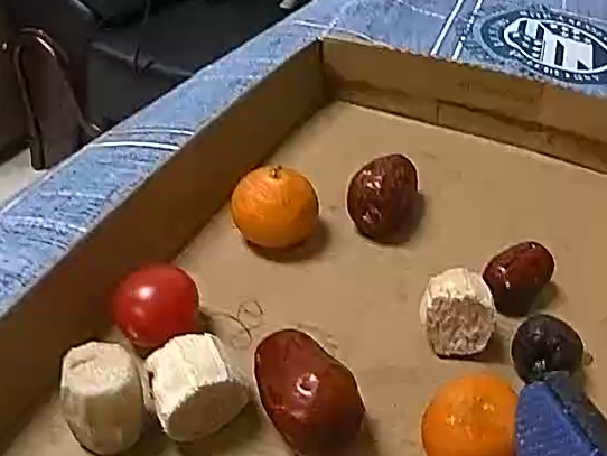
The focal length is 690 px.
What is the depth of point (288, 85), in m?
0.36
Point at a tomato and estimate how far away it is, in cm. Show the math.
Pixel: (157, 304)
Edge pixels: (113, 324), (196, 286)
Size in the image = √((196 - 113)² + (324 - 286)²) = 91 px
Physical size ≈ 3.2 cm
Distance from the camera = focal length · physical size / size in the image = 690 · 3.2 / 91 = 24.3 cm
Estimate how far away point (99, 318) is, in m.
0.25
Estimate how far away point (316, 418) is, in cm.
18.7
